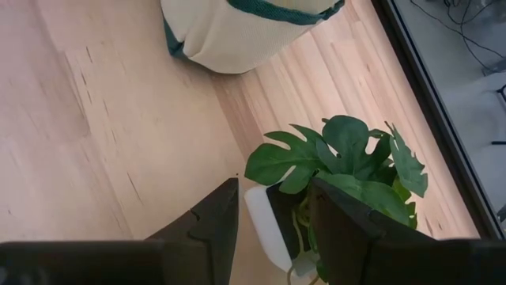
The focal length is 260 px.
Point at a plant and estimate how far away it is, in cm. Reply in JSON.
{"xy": [378, 179], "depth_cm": 14.5}
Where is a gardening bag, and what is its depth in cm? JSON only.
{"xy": [225, 34], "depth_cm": 17.7}
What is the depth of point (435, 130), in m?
0.355
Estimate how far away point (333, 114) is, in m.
0.295
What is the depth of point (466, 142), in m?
1.778
